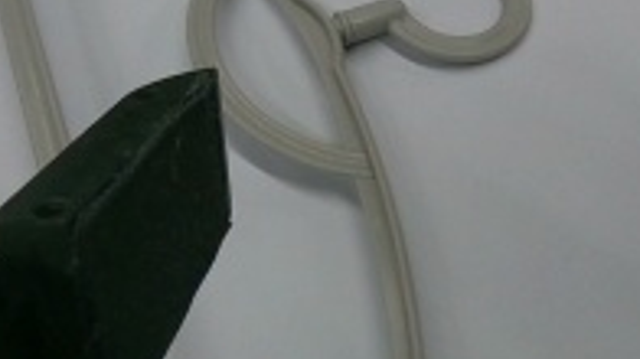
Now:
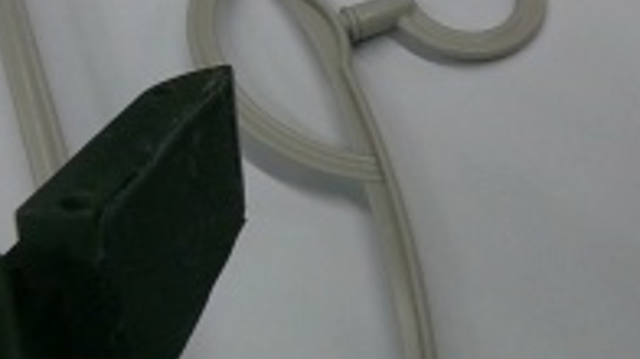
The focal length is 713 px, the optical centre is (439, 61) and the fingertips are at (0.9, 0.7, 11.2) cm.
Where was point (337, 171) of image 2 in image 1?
[330, 167]
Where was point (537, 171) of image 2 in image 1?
[522, 169]
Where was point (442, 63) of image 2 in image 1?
[431, 66]
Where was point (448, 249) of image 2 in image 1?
[436, 243]
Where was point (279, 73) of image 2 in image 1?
[274, 74]
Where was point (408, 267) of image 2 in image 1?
[397, 259]
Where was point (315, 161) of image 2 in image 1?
[308, 157]
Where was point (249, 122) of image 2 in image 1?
[245, 119]
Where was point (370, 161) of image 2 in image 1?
[361, 158]
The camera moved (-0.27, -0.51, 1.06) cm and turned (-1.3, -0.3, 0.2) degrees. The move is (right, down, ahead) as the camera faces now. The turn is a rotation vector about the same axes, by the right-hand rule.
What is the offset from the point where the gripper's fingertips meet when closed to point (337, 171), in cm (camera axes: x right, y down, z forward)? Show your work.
Match in image 1: (330, 167)
Lens distortion: small
With the camera's turn undone = (330, 167) rotated by (1.3, 0.3, -0.2) degrees = (334, 151)
Parallax in y = 151 - 171 = -20 px
Pixels from centre = 151 - 61 = 90 px
Depth = (focal length * move down - pixels from centre * move ahead) / parallax = (713 * (-0.51) - 90 * 1.06) / (-20) = (-363.63 - 95.4) / (-20) = -459.03 / (-20) = 23.0 cm
Right of the camera = (x - centre x) * depth / focal length = (337 - 439) * 23.0 / 713 = -3.3 cm
Down from the camera = (y - centre y) * depth / focal length = (171 - 61) * 23.0 / 713 = 3.5 cm
From the fingertips = (right, down, depth) - fingertips = (-3.3, 3.5, 23.0) - (0.9, 0.7, 11.2) = (-4.2, 2.8, 11.8) cm
Between the fingers? no
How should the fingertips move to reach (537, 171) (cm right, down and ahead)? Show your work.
Match in image 1: (522, 169)
Lens distortion: small
With the camera's turn undone = (522, 169) rotated by (1.3, 0.3, -0.2) degrees = (526, 152)
Parallax in y = 152 - 171 = -19 px
Pixels from centre = 152 - 61 = 91 px
Depth = (focal length * move down - pixels from centre * move ahead) / parallax = (713 * (-0.51) - 91 * 1.06) / (-19) = (-363.63 - 96.46) / (-19) = -460.09 / (-19) = 24.2 cm
Right of the camera = (x - centre x) * depth / focal length = (537 - 439) * 24.2 / 713 = 3.3 cm
Down from the camera = (y - centre y) * depth / focal length = (171 - 61) * 24.2 / 713 = 3.7 cm
From the fingertips = (right, down, depth) - fingertips = (3.3, 3.7, 24.2) - (0.9, 0.7, 11.2) = (2.4, 3.0, 13.0) cm
Between the fingers? no
